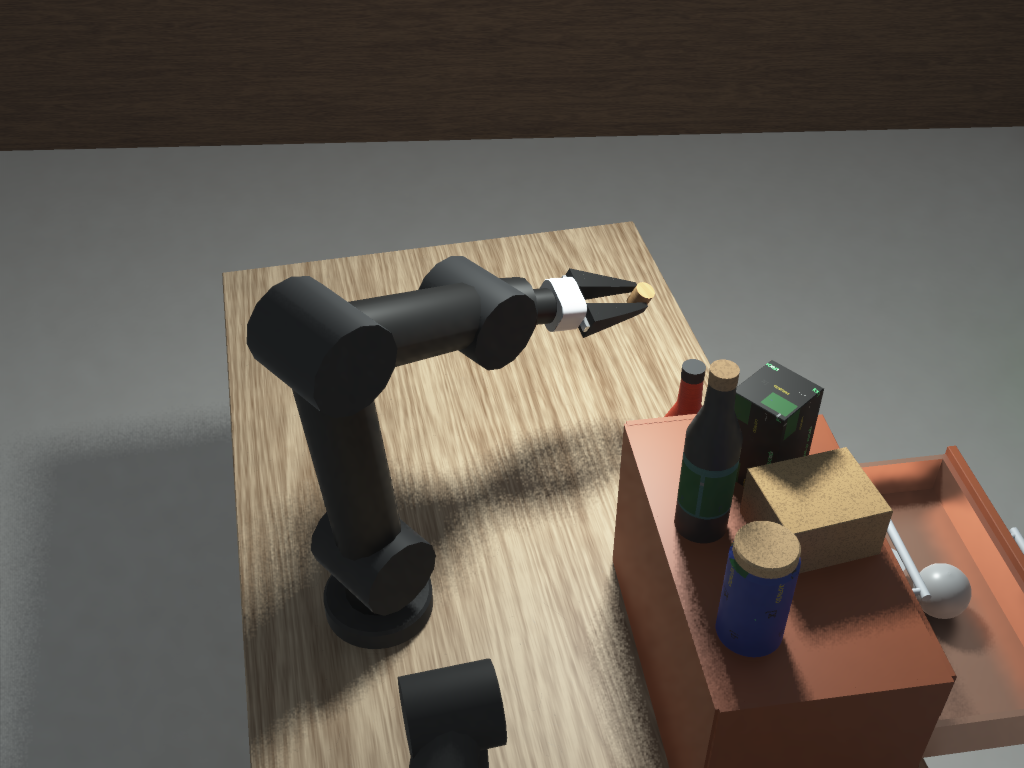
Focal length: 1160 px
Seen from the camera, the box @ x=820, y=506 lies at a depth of 1.25 metres.
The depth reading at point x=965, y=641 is 1.40 metres.
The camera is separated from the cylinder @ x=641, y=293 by 1.63 metres.
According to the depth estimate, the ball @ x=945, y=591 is 1.38 metres from the camera.
